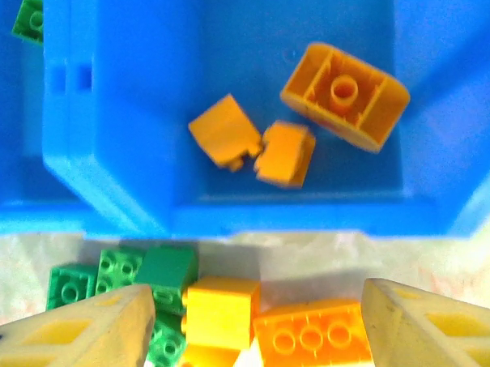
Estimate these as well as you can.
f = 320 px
For the fingers to point straight at the blue tray at x=112, y=181, how much horizontal and vertical travel is needed, in m?
0.056 metres to the left, 0.018 metres up
How far must you still advance to be level with the blue tray at x=112, y=181, in m?
Roughly 0.040 metres
